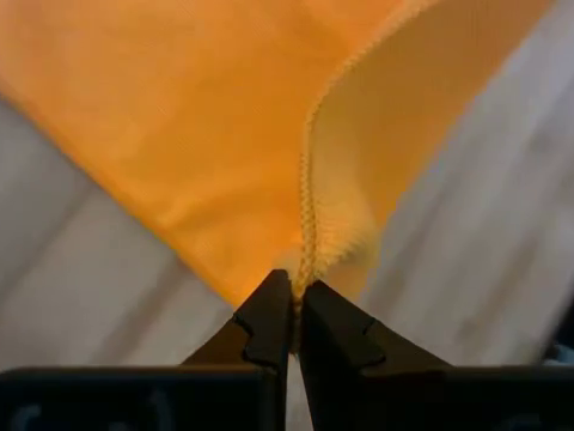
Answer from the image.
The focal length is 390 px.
Depth of the surface at (x=78, y=234) from the viewer? Answer in centimeters. Format: JSON
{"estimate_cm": 19.1}
What's the distance to the surface at (x=187, y=371) from the camera position? Answer in centimeters. Format: JSON
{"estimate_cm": 3.4}
Could you estimate how far the surface at (x=471, y=253) is from the camera? Answer in centimeters. Format: JSON
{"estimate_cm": 31.1}
Which is further into the scene, the surface at (x=403, y=269) or the surface at (x=240, y=180)? Format: JSON
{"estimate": "surface at (x=403, y=269)"}
Now determine: the surface at (x=285, y=32) or the surface at (x=530, y=230), which is farther from the camera? Format: JSON
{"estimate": "surface at (x=530, y=230)"}
Roughly how far is the surface at (x=403, y=269) from the surface at (x=240, y=180) in the actual scene? Answer in centimeters. Format: JSON
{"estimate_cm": 13.9}
